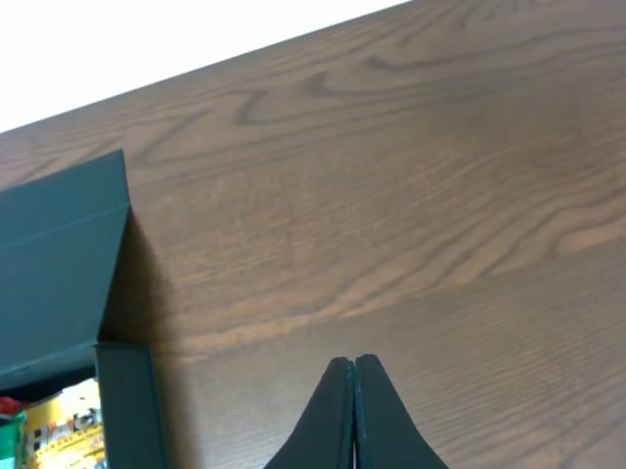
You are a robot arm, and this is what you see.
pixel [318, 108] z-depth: 0.494 meters.
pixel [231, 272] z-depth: 0.458 meters.
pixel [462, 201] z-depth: 0.426 meters.
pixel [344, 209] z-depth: 0.452 meters.
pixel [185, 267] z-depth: 0.471 meters.
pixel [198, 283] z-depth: 0.463 meters.
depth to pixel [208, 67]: 0.546 meters.
